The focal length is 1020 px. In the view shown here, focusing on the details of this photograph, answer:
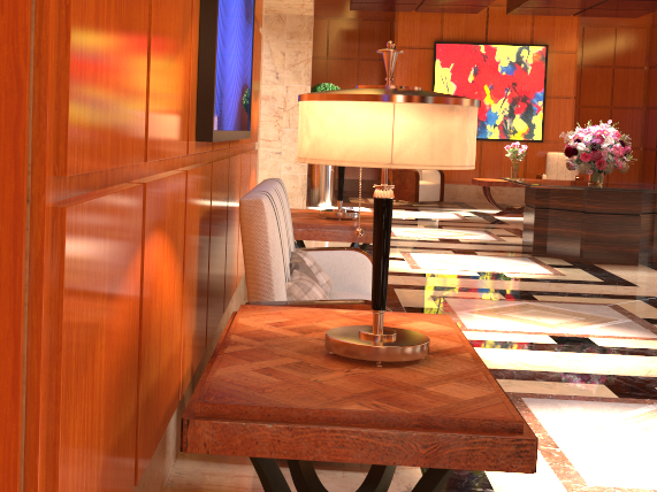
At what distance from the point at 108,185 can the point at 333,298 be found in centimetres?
279

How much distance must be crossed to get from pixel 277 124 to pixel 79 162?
12161 millimetres

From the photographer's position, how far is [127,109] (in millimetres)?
2129

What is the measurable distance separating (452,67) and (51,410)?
17217mm

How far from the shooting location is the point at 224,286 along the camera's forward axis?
4.89 metres

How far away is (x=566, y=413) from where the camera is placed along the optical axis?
457cm

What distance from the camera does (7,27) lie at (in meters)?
1.53

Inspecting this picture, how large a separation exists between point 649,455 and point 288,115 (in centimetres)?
1023

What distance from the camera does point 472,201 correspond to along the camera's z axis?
18.7 m

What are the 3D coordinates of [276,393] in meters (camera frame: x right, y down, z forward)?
(-0.11, 0.32, 2.24)

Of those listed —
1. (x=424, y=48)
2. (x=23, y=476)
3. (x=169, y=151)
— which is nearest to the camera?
(x=23, y=476)

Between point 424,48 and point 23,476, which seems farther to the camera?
point 424,48

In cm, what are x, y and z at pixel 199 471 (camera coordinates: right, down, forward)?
(-44, 77, 351)

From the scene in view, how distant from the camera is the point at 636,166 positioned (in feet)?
68.3

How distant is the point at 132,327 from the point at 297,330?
717 millimetres

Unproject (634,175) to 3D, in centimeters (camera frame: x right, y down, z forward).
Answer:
(606, -143, 2084)

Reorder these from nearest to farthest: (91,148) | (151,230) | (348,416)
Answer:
(91,148), (348,416), (151,230)

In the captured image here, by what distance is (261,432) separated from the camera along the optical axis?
6.93 ft

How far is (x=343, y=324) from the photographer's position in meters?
3.08

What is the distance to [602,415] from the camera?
456 centimetres

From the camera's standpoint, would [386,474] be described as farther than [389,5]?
No

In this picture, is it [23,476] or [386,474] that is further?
[386,474]

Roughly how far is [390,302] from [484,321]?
2.57 feet
